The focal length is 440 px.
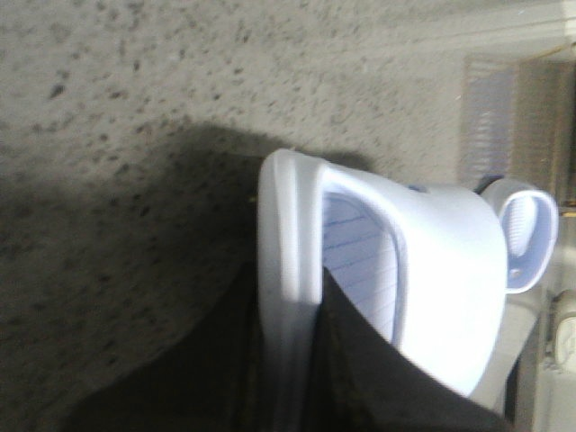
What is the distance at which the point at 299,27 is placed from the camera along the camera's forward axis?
168 mm

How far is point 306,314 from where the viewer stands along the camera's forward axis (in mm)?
96

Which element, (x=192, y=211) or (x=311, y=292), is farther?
(x=192, y=211)

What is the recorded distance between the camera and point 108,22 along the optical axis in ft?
0.344

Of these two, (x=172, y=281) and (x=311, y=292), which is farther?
(x=172, y=281)

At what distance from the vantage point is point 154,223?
0.117 m

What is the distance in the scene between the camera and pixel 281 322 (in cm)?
9.5

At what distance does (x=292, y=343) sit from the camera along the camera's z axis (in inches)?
3.75

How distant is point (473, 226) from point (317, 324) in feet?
0.458

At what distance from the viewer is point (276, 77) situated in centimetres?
15.8

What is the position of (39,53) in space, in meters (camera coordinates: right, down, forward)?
(-0.052, -0.030, 0.092)

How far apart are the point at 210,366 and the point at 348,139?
6.05 inches

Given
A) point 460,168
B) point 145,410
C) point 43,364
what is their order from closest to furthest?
point 145,410 < point 43,364 < point 460,168

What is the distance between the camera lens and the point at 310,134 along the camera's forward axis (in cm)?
17.8

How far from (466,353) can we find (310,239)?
130 mm

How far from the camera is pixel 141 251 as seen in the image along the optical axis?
115 mm

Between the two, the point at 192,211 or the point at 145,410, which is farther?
the point at 192,211

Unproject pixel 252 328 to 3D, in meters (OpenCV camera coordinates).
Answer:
(-0.007, 0.026, 0.087)

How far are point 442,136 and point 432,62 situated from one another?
0.180ft

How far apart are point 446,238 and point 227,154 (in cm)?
9.4

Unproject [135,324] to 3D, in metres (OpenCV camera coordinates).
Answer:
(-0.039, 0.033, 0.114)

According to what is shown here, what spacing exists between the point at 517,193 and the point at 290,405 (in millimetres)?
390

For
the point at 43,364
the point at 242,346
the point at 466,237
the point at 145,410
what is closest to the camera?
the point at 145,410
